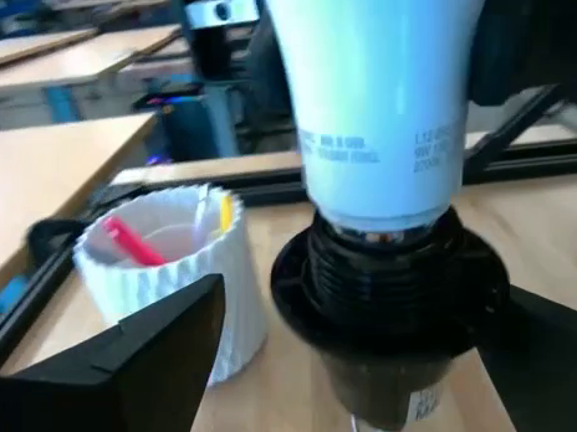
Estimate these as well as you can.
I want to know how far the black socket located at 386,287 is from the camera. Answer in cm. 7.7 centimetres
Could you tell me how far apart the black socket located at 386,287 and point 427,152 really are (cm)? 2.7 centimetres
Need to know the nearer one: point 456,101 or point 552,217. point 456,101
Which one is deeper in the image, point 50,183 or point 427,152? point 50,183
Give me the depth of point 552,390. Answer in cm. 7.0 centimetres
In three-dimensional space, how far apart are point 552,390 and point 552,217 (cm)? 44.5 centimetres
Let me check the distance from point 456,101 to point 50,183. Answer in cm. 84.9 centimetres
Along the viewing direction, how far away is point 360,152 (cm)? 6.8 centimetres
